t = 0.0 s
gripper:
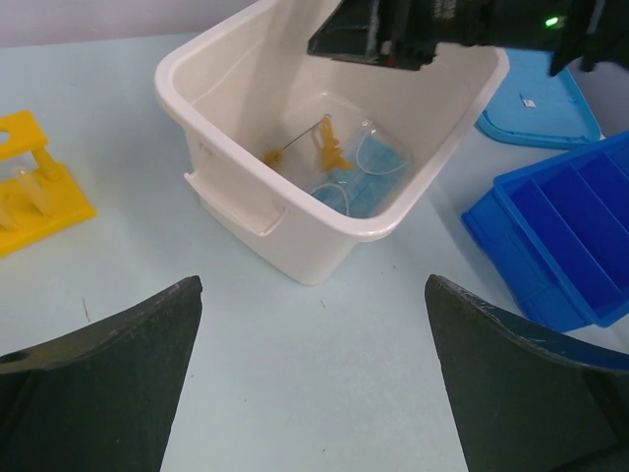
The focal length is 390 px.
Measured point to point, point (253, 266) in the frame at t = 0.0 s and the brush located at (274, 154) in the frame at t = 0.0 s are 6.1 inches apart.
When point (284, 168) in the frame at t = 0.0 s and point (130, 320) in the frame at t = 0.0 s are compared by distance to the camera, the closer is point (130, 320) in the frame at t = 0.0 s.
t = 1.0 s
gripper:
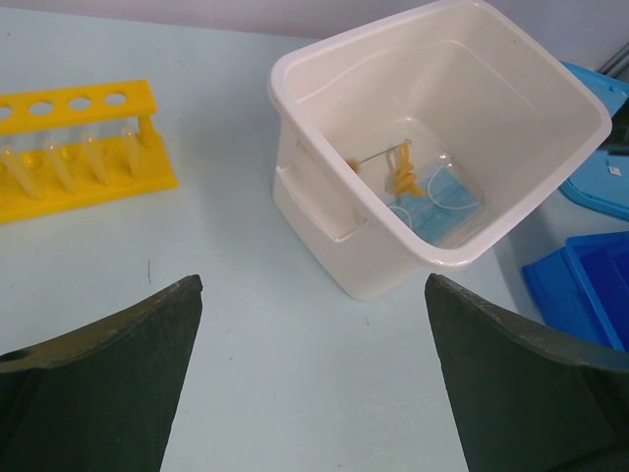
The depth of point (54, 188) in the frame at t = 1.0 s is 15.8 inches.
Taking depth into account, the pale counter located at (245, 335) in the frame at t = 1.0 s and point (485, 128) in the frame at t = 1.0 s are 16.3 inches apart.
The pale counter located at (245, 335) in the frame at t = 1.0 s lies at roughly 15.6 inches from the camera.
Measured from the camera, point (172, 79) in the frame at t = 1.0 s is 20.4 inches away.
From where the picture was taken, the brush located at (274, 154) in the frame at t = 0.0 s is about 19.7 inches away.
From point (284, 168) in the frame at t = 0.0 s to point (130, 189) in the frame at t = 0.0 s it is 7.4 inches.
